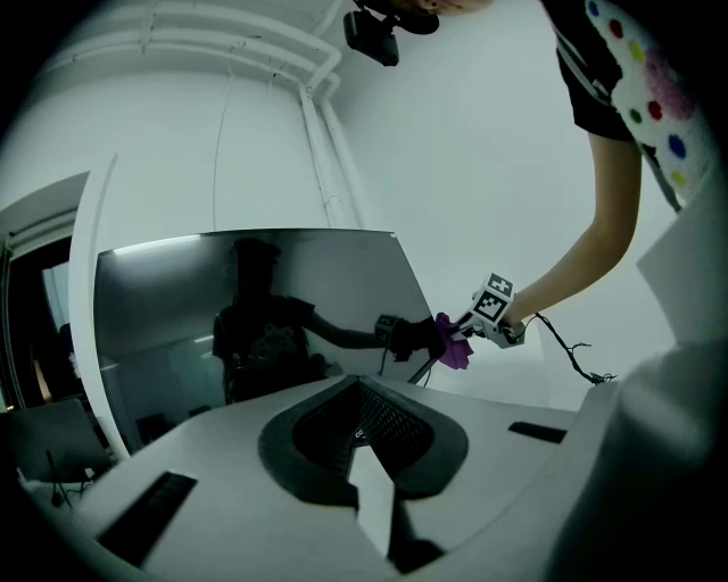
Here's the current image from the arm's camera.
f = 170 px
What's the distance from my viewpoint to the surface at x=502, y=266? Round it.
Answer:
67 cm
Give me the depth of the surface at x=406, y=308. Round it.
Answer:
39 cm
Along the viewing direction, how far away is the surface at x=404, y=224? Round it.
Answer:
89 cm
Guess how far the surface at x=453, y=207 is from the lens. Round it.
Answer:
74 cm
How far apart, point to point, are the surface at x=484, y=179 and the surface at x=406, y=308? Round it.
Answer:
79 cm
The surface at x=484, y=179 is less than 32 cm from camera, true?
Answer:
No
